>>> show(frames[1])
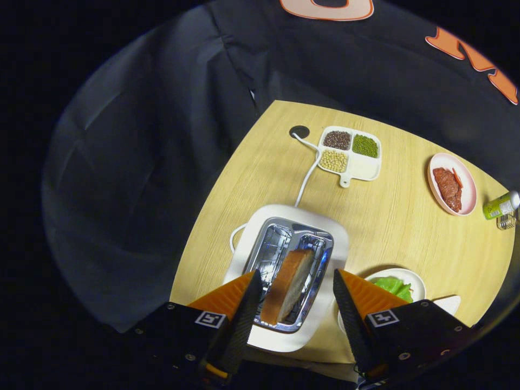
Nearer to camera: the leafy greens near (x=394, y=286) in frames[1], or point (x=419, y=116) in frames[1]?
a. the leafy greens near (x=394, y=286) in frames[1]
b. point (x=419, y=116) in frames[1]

a

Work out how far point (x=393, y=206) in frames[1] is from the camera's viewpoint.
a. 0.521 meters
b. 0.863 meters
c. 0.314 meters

c

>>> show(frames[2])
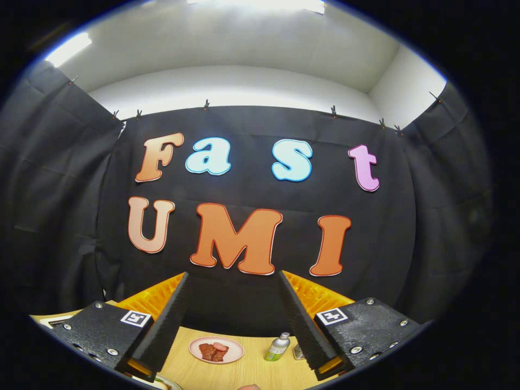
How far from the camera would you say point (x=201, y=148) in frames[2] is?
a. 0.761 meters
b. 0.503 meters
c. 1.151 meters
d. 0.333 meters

a

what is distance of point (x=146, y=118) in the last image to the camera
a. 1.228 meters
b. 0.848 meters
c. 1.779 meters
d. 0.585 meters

b

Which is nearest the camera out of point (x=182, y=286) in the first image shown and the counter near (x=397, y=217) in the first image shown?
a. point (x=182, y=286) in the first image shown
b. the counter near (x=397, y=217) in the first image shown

b

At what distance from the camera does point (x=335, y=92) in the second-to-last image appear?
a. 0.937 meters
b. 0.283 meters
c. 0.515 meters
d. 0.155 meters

c

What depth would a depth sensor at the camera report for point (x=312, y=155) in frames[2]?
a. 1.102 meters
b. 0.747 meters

b

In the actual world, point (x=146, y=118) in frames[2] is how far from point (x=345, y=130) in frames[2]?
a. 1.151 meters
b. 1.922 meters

a

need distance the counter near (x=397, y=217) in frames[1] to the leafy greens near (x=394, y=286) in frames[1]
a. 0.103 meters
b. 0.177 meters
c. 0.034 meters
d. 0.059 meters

b

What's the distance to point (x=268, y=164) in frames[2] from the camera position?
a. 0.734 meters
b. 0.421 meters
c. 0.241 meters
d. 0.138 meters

a

